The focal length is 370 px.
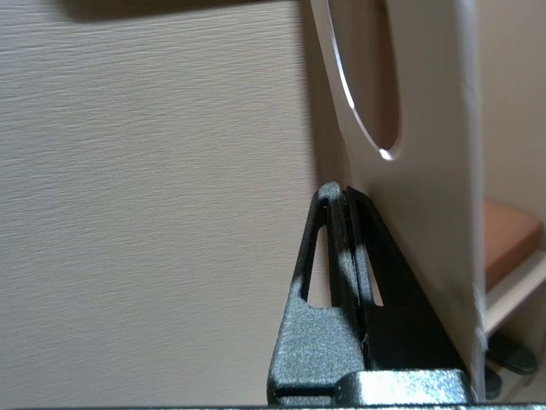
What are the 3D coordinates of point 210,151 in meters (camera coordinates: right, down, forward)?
(-0.024, -0.021, 0.153)

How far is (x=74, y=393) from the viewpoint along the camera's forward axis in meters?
0.150

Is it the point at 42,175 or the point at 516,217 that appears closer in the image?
the point at 42,175

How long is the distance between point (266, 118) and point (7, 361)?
0.128 m

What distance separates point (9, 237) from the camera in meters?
0.125

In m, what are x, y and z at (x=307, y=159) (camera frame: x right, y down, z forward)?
(0.017, -0.021, 0.178)

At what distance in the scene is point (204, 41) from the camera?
163 mm

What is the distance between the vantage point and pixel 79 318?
0.143m

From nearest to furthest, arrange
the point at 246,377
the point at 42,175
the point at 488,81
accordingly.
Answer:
1. the point at 42,175
2. the point at 246,377
3. the point at 488,81

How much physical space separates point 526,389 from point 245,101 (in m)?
1.239

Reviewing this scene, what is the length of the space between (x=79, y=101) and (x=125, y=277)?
6.8cm

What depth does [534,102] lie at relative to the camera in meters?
0.717

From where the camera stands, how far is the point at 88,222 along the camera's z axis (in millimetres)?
135

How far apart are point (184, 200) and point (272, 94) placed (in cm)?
5.7

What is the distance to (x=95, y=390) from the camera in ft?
0.507

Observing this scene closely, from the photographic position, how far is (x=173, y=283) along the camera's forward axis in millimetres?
161

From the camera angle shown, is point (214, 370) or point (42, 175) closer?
point (42, 175)

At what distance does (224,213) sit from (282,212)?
0.031m

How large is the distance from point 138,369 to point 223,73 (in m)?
0.127

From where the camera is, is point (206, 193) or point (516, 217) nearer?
point (206, 193)

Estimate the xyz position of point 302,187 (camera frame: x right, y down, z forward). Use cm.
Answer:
(1.5, -0.8, 18.2)

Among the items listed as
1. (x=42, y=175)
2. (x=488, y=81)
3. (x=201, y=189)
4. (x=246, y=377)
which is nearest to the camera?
(x=42, y=175)

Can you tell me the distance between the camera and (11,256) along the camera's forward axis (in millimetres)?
126
